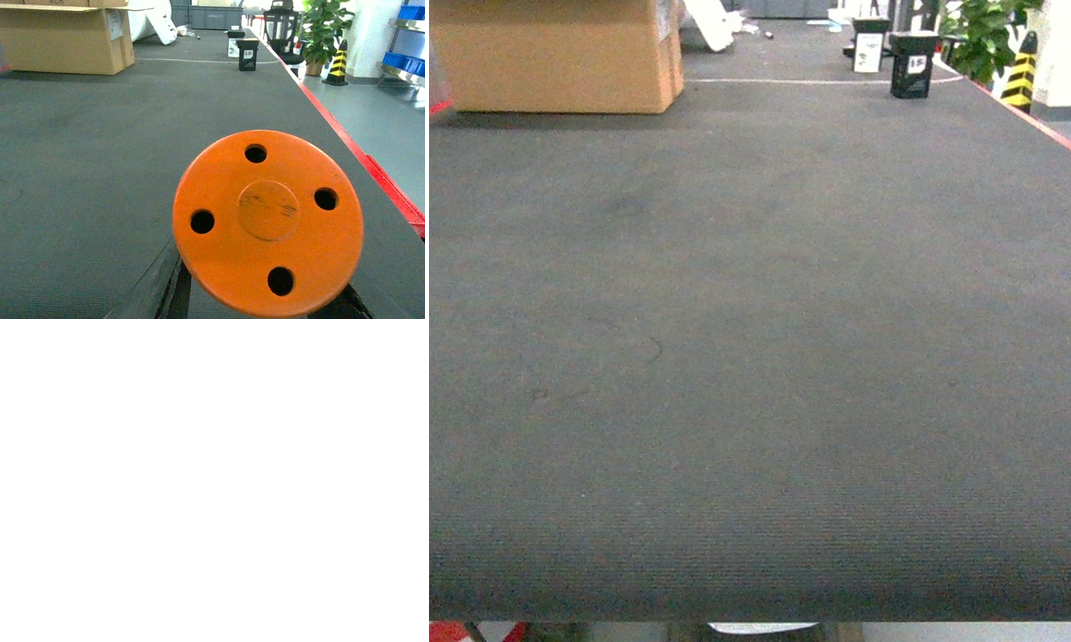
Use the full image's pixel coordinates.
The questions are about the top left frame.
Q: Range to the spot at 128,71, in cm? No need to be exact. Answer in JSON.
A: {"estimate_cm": 124}
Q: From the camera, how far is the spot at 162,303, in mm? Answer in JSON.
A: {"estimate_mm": 64}
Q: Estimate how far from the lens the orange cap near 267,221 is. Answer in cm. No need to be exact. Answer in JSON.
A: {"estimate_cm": 7}
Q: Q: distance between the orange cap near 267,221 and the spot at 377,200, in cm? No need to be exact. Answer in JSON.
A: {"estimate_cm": 50}
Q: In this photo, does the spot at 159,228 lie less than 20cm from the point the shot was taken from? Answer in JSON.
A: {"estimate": false}
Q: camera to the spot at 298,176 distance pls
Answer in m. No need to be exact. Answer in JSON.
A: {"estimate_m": 0.07}
